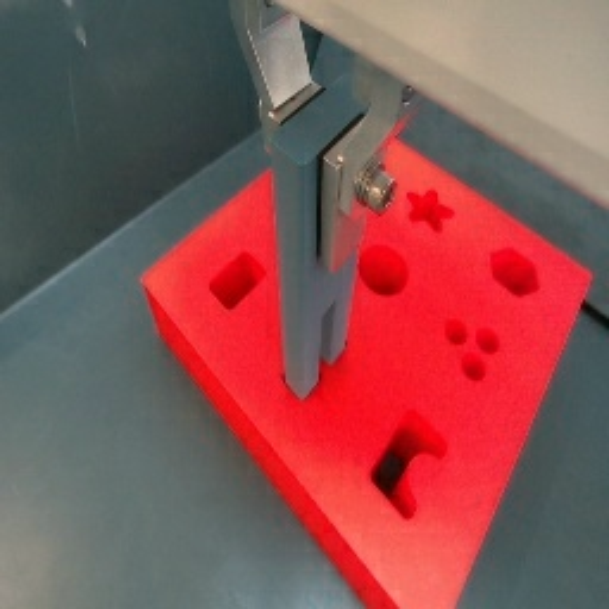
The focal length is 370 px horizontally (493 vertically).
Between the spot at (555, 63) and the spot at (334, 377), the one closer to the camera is the spot at (555, 63).
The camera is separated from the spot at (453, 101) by 7.3 centimeters.
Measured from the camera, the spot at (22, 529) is 21.8 centimeters away.
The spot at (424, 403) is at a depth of 21.2 centimeters.
